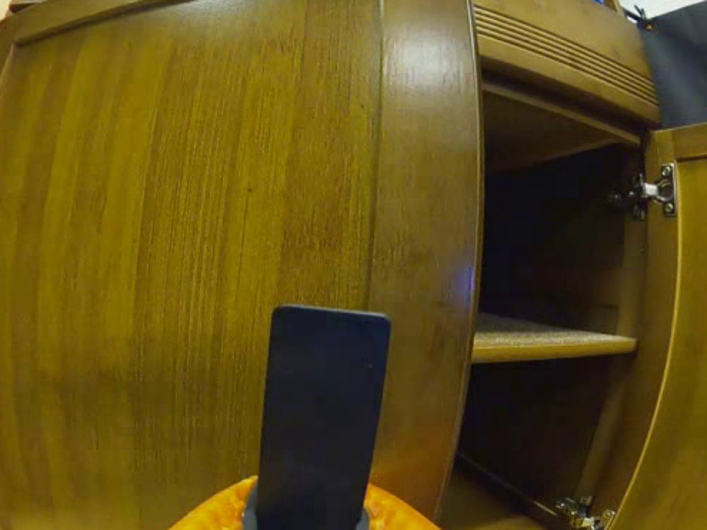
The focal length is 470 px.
When the spot at (34, 343) and the spot at (569, 73) are compared by distance to the camera, the closer is the spot at (34, 343).
From the viewpoint of this photo, the brown wooden shoe cabinet near (533, 27) is thirty-one centimetres away.
Of the spot at (19, 93) and the spot at (533, 502), the one sitting further away is the spot at (533, 502).
